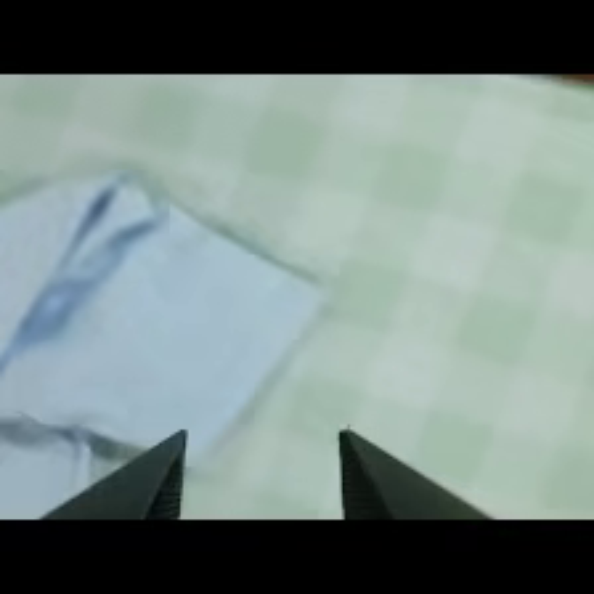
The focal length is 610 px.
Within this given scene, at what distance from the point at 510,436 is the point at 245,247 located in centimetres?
19.4

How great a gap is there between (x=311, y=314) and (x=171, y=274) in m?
0.090

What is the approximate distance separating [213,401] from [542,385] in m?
0.195

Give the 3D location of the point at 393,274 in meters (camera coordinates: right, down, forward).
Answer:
(0.081, -0.034, 0.363)

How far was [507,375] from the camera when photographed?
359 mm

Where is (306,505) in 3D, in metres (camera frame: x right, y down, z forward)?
(0.030, 0.107, 0.372)

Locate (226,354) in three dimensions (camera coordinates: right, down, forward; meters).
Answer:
(-0.019, 0.014, 0.372)

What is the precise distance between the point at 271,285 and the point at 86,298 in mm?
116

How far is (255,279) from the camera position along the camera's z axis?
0.370 m

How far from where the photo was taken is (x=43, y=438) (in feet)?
1.254

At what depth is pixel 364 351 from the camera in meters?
0.365

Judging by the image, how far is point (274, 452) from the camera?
372mm

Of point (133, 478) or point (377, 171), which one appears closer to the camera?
point (133, 478)

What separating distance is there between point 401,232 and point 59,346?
221mm

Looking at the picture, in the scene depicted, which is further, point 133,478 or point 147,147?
point 147,147

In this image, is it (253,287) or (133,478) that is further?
(253,287)

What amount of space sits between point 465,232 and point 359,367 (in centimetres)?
10.1

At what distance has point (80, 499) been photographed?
0.460ft

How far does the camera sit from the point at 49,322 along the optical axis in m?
0.380

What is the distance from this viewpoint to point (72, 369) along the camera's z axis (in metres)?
0.379

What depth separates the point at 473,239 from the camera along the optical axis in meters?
0.358
